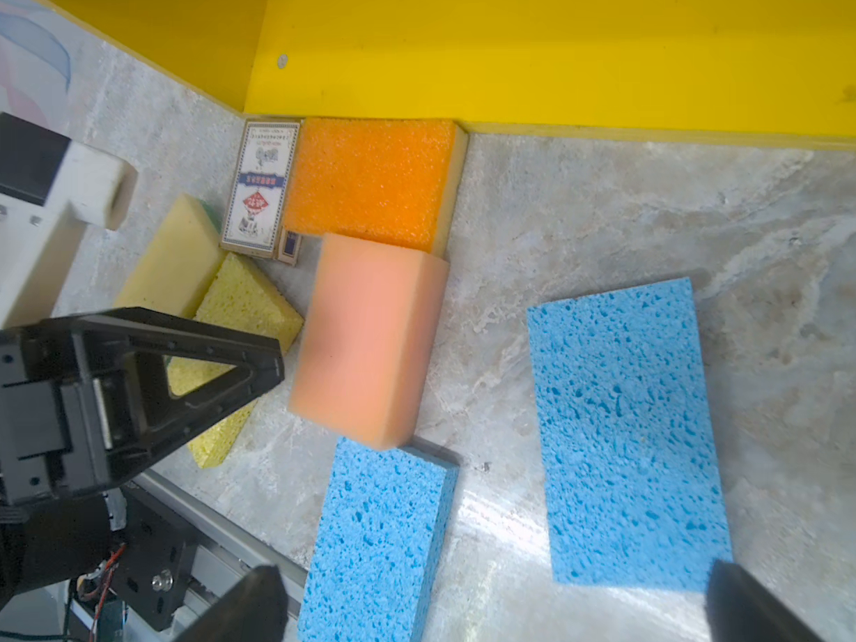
> If the image were rotated 90 degrees clockwise, would the pale yellow sponge at pixel 244,304 be above or below the orange sponge at pixel 379,290?
above
> Sweeping the gripper from the image's left edge toward its right edge, which object does it meet first, the orange sponge at pixel 379,290 or the pale yellow sponge at pixel 244,304?
the pale yellow sponge
